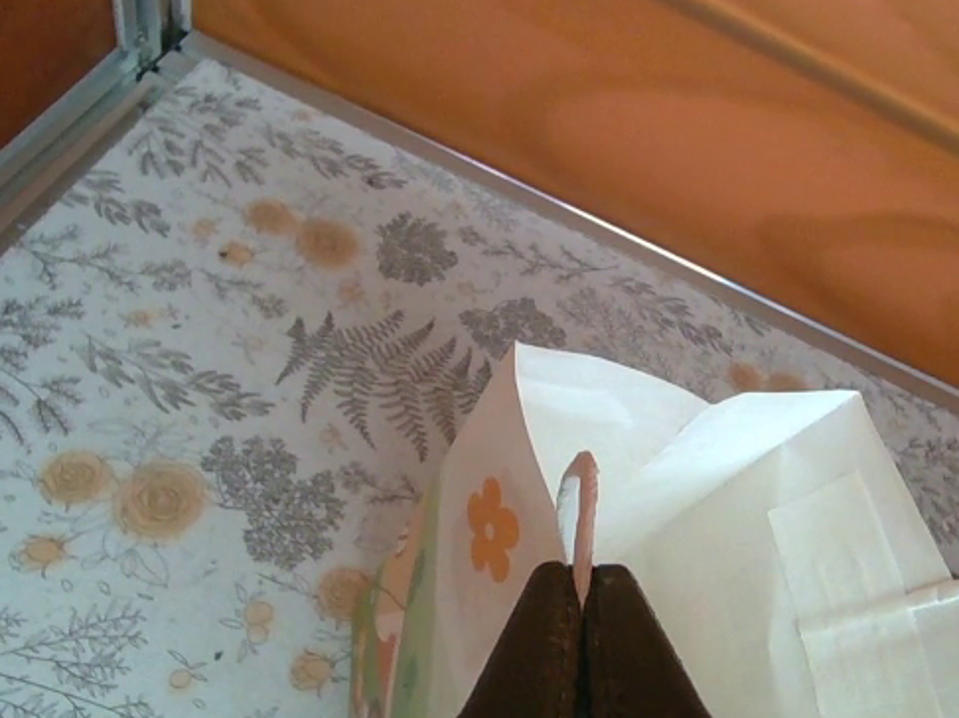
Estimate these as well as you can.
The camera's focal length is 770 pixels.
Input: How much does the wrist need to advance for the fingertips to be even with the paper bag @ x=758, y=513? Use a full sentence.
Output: Along where the gripper points, the separation between its tips and the paper bag @ x=758, y=513 is 122 millimetres.
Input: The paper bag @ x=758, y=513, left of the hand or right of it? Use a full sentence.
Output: To line up with the paper bag @ x=758, y=513, the gripper must shift right.
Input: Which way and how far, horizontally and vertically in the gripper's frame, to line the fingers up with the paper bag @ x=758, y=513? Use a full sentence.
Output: The in-plane displacement from the gripper axis to the paper bag @ x=758, y=513 amounts to 58 millimetres to the right and 86 millimetres down.
